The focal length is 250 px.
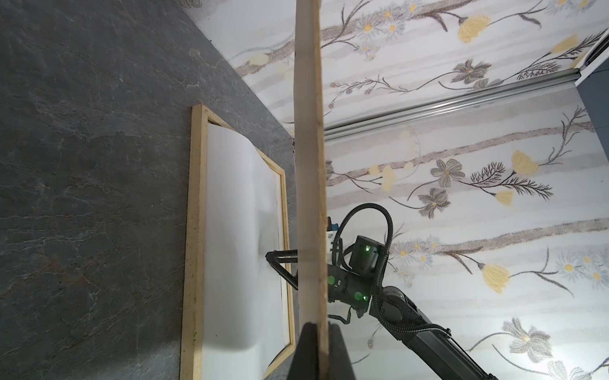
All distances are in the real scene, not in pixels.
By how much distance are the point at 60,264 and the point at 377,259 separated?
0.42 m

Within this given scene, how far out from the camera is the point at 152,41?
372 millimetres

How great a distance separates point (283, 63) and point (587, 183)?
921 millimetres

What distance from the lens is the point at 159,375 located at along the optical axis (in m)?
0.30

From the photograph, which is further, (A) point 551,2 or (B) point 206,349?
(A) point 551,2

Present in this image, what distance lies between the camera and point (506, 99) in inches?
30.48

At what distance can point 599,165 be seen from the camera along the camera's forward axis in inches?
25.76

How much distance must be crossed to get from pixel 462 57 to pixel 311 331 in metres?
0.82

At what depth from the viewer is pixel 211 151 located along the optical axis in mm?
432

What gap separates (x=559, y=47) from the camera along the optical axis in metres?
0.64

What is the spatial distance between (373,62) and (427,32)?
14.2 centimetres

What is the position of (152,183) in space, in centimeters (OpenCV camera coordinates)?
(-19.2, -0.8, 33.2)

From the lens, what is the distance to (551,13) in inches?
21.47

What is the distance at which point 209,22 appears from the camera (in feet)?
1.67

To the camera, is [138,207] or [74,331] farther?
[138,207]

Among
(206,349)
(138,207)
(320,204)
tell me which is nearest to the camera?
(320,204)

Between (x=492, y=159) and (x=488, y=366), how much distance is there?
1.886 ft

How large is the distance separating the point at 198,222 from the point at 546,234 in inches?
35.92

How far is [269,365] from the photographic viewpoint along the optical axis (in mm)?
488

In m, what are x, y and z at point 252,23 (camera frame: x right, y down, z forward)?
(-0.105, -0.324, 0.526)

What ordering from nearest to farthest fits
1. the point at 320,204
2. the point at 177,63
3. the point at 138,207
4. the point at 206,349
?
1. the point at 320,204
2. the point at 138,207
3. the point at 206,349
4. the point at 177,63

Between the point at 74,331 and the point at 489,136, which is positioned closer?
the point at 74,331

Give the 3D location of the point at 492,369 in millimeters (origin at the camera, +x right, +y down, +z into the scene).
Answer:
(528, 470, 649)
